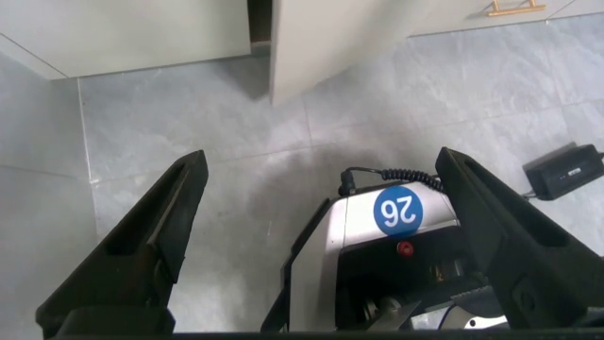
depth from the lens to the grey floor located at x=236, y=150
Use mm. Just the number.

806

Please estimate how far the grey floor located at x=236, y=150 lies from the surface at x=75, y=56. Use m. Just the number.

0.386

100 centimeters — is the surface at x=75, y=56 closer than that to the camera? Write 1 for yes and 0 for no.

1

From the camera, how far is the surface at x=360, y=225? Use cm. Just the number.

57.7

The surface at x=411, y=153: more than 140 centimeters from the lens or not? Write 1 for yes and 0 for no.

0

